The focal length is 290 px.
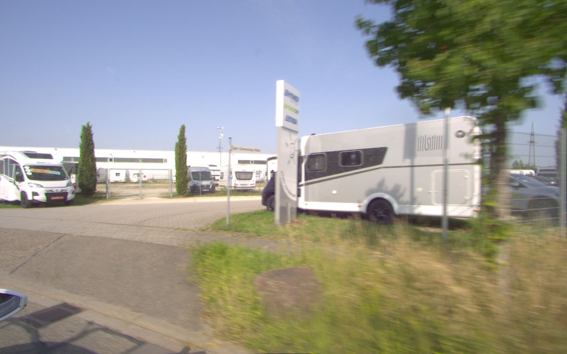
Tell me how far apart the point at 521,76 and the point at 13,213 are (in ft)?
51.8

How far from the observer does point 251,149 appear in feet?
27.1

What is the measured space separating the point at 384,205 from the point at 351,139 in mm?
2129

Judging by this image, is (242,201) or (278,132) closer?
(278,132)

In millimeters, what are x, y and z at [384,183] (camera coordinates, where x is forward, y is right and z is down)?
(8274, 2862, 35)

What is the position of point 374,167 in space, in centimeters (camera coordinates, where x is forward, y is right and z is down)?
(842, 263, -43)

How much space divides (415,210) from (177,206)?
420 inches

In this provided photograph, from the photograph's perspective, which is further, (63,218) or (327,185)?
(63,218)

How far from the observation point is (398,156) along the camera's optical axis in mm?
8042

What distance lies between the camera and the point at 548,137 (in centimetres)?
570

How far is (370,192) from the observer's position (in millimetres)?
8521

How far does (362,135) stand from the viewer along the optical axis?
28.3 feet

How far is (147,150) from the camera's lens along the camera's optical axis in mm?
77746

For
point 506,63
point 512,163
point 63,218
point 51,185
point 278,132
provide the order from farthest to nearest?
point 51,185
point 63,218
point 278,132
point 512,163
point 506,63

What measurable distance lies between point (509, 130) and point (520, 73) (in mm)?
912

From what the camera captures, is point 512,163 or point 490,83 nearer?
point 490,83

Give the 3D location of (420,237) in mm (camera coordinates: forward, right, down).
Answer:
(6625, 3126, 1198)

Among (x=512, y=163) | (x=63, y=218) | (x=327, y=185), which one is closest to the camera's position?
(x=512, y=163)

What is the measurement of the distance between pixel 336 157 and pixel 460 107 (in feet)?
22.2

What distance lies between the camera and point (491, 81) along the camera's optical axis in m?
2.21

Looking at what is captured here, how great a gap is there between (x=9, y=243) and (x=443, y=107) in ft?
29.5

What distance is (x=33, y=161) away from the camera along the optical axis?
14.8m

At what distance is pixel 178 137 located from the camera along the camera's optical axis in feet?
71.5
